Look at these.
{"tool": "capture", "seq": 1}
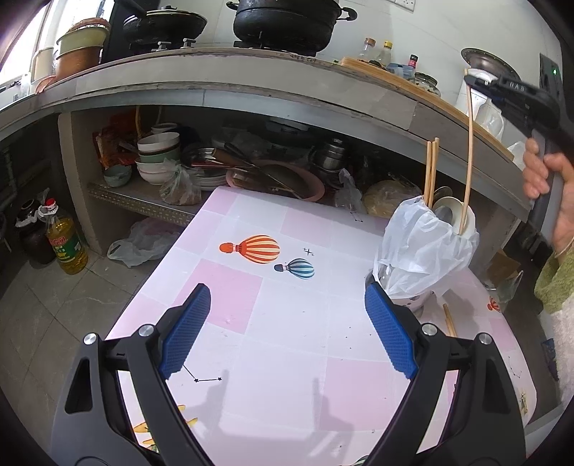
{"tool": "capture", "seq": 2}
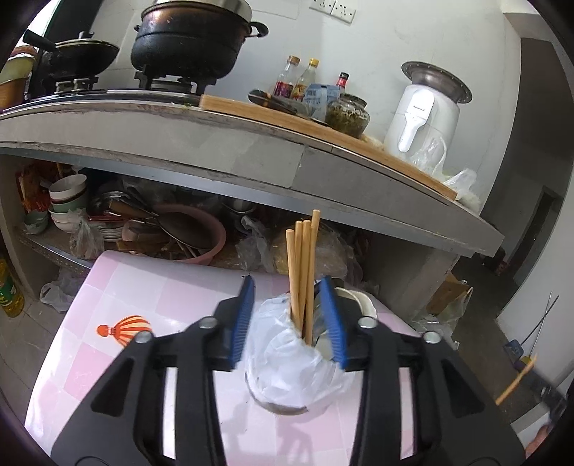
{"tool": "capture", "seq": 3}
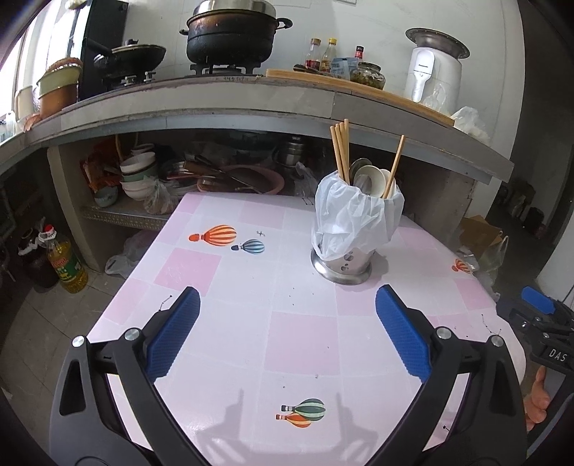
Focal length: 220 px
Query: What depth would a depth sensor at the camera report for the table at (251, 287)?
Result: About 33.2 cm
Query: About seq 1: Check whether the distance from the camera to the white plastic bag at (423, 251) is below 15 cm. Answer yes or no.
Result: No
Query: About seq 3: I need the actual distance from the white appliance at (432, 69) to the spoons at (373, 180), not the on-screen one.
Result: About 61.3 cm
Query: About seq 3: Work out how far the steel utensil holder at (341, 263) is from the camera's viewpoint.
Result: About 35.0 cm
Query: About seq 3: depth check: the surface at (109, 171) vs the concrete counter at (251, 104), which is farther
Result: The surface at (109, 171)
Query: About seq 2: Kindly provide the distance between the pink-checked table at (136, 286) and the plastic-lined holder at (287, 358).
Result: About 29.2 cm
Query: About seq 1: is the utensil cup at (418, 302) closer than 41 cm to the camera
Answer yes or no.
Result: Yes
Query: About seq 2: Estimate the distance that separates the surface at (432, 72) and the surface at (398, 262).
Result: About 61.0 cm
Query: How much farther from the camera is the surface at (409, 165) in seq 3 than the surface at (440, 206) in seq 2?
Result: 40.2 cm
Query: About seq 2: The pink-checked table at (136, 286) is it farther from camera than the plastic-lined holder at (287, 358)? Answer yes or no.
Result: Yes
